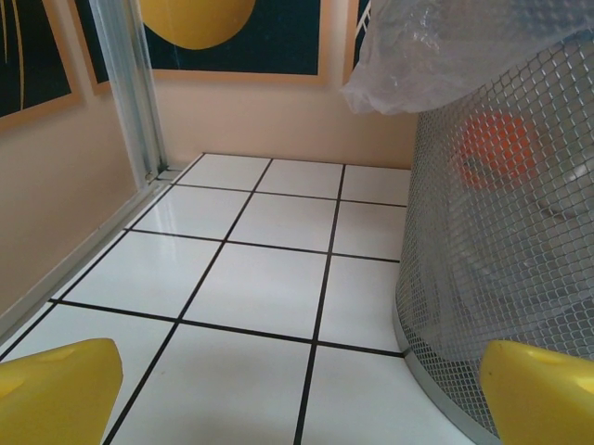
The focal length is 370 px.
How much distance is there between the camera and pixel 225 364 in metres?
0.234

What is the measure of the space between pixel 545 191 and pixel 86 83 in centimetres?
44.9

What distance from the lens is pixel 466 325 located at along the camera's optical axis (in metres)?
0.177

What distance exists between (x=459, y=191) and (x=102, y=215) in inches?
16.11

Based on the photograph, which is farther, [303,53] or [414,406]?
[303,53]

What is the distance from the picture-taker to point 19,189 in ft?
1.087

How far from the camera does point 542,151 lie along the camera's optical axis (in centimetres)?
12.0

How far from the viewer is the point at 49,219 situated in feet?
1.193

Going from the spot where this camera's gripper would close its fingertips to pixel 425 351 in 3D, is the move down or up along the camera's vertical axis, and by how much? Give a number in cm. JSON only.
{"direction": "down", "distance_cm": 4.1}

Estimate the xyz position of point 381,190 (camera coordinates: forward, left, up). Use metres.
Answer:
(0.433, -0.102, 0.040)

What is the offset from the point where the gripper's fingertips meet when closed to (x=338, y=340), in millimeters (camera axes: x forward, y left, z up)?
(157, -28, -45)

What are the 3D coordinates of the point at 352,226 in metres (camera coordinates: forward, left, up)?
(0.370, -0.057, -0.002)

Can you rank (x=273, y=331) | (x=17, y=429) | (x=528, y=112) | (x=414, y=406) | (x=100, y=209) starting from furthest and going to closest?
(x=100, y=209)
(x=273, y=331)
(x=414, y=406)
(x=528, y=112)
(x=17, y=429)

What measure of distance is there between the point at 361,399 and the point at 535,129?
17.0 cm

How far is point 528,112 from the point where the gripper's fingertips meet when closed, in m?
0.106

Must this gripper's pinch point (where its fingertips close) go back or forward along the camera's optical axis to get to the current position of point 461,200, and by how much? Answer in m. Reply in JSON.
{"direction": "forward", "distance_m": 0.064}

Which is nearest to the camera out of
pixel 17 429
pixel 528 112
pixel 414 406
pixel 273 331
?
pixel 17 429

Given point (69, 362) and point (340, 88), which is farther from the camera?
point (340, 88)

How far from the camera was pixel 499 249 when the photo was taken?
0.481ft

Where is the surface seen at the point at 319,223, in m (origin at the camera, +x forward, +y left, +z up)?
(0.373, -0.025, 0.001)

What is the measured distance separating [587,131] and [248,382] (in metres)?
0.206

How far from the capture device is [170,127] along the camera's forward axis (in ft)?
1.685

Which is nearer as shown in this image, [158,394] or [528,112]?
[528,112]

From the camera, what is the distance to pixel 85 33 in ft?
1.305

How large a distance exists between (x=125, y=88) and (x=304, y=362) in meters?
0.400

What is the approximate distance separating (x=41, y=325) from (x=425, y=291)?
262 millimetres

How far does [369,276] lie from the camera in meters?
0.306
